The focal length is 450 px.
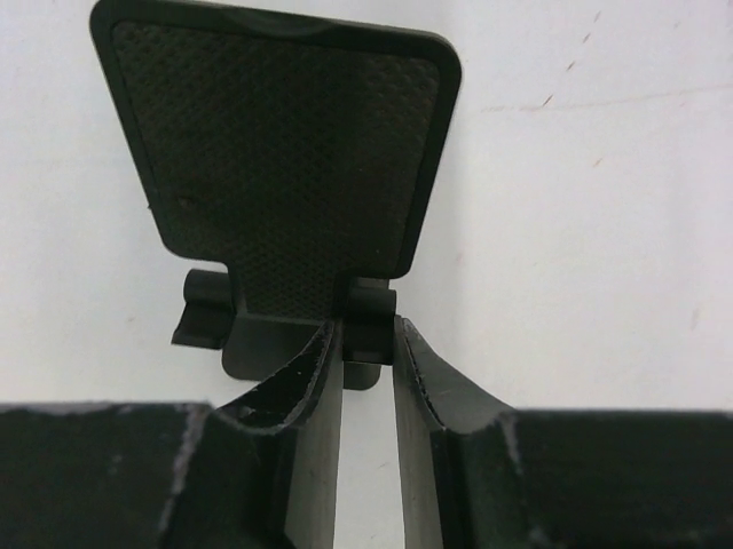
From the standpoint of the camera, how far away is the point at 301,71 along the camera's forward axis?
0.266 feet

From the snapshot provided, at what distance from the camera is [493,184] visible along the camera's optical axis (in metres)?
0.21

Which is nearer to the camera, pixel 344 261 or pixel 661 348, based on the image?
pixel 344 261

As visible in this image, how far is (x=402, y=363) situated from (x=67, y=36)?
0.683ft

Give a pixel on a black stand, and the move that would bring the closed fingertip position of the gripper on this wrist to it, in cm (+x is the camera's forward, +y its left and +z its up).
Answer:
(275, 149), offset (-5.5, 1.9, 4.4)

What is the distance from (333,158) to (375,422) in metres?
0.14

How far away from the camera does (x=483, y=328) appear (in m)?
0.21

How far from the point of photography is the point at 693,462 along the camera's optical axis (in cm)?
3.2

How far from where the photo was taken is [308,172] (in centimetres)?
9.9

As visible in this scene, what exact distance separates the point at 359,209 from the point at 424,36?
0.04 m

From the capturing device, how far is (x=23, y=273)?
19.6 cm

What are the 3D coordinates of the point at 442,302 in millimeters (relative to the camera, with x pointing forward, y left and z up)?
(206, -33, -12)

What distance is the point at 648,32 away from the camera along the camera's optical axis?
208 millimetres

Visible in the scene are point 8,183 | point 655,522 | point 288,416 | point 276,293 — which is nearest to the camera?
point 655,522

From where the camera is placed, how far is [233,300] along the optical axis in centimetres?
13.7

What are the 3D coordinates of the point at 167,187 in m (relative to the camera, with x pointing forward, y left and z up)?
(0.104, 0.047, 0.021)
